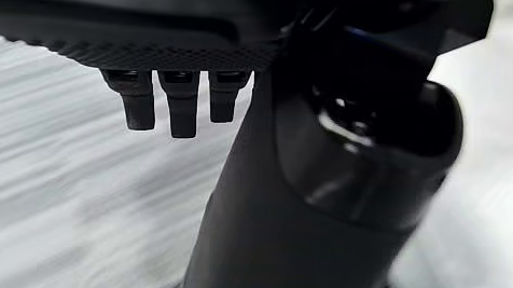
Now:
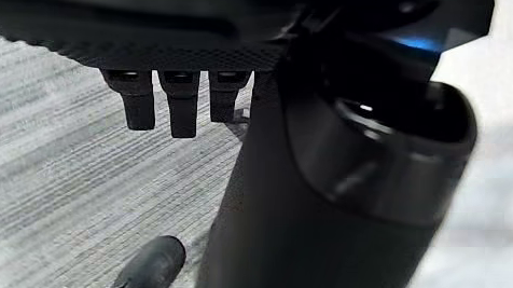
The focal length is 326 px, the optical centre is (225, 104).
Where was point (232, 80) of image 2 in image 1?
on the gripper
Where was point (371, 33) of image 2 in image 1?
on the gripper
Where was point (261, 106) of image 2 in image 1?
on the gripper
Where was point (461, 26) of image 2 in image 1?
on the gripper
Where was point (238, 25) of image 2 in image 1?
on the gripper
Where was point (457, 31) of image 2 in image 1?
on the gripper
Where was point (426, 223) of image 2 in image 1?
on the gripper
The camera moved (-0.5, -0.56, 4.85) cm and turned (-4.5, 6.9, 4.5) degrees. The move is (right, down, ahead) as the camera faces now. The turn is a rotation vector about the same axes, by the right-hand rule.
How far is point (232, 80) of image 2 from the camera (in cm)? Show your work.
Match in image 1: it moves with the camera, so can't triangulate
Depth by eye ≈ 11.8 cm
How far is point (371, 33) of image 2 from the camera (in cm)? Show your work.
Match in image 1: it moves with the camera, so can't triangulate
Depth by eye ≈ 6.7 cm
